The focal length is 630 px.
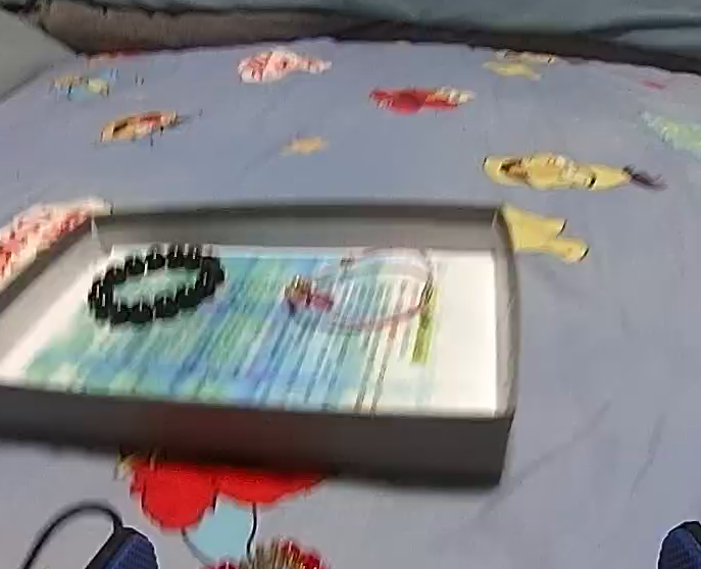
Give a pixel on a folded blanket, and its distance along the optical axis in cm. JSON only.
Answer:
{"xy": [431, 0], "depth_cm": 108.2}

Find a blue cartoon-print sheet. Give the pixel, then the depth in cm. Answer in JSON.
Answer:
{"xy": [614, 357], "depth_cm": 30.2}

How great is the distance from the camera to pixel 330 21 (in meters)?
1.12

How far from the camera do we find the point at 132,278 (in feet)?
1.34

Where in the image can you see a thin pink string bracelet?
(374,296)

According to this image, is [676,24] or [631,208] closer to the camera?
[631,208]

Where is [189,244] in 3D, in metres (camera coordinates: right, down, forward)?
(-0.113, -0.030, 0.430)

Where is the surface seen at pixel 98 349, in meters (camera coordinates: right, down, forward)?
(-0.146, 0.034, 0.342)

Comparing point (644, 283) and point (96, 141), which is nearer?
point (644, 283)

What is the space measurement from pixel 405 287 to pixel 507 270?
6.5 centimetres

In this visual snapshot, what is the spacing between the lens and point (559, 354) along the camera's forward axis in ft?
1.01

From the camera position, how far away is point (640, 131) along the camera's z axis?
2.126 feet

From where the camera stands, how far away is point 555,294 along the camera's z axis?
358 millimetres

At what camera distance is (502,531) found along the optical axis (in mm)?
214

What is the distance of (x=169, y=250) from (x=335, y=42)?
32.33 inches

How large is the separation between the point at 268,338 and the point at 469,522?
0.525ft

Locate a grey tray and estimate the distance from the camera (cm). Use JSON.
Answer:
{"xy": [227, 423], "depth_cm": 24.6}

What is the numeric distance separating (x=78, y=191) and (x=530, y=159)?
0.43m

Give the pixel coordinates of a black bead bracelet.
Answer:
(157, 286)

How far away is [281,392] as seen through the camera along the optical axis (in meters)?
0.30

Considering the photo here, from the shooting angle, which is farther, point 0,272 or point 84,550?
point 0,272

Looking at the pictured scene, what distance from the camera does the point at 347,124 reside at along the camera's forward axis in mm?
677
